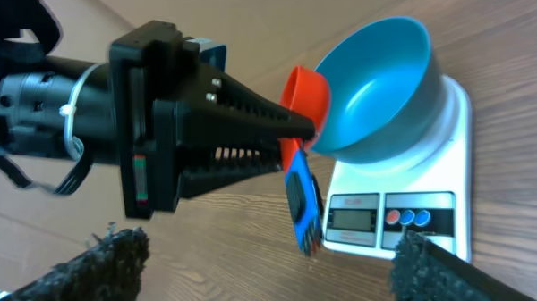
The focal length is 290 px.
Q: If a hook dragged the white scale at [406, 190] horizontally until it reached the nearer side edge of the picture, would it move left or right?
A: Right.
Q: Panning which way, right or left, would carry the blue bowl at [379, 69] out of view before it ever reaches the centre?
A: Left.
